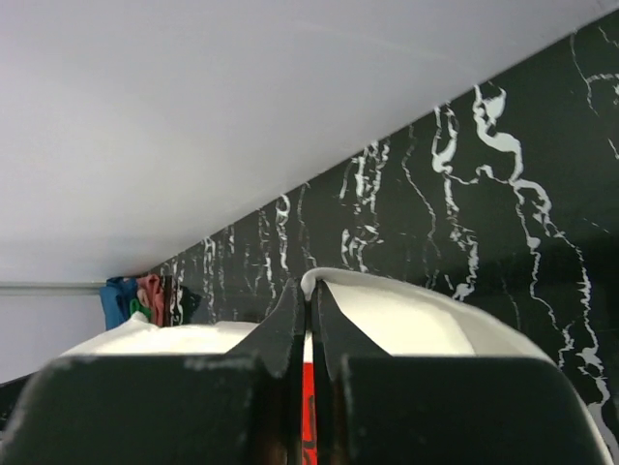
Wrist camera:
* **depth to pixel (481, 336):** 0.221 m
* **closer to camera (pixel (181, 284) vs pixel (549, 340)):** Pixel (549, 340)
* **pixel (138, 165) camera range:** 0.356 m
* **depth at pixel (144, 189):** 0.415 m
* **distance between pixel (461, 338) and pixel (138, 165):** 0.313 m
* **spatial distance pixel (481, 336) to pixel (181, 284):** 0.586 m
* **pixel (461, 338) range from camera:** 0.228 m
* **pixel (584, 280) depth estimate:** 0.208 m
